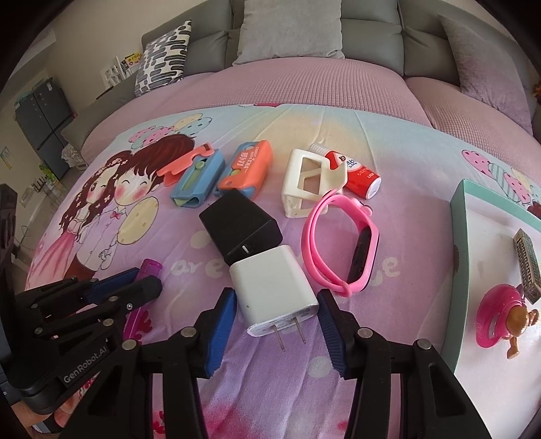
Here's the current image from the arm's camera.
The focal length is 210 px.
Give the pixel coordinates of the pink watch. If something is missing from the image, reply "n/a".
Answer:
(342, 246)
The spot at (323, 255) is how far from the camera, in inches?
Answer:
approximately 5.5 in
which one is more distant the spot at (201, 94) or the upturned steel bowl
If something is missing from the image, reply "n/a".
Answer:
n/a
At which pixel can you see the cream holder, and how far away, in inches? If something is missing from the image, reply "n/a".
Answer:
(309, 182), 6.1 in
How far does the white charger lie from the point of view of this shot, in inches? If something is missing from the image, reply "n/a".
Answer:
approximately 4.3 in
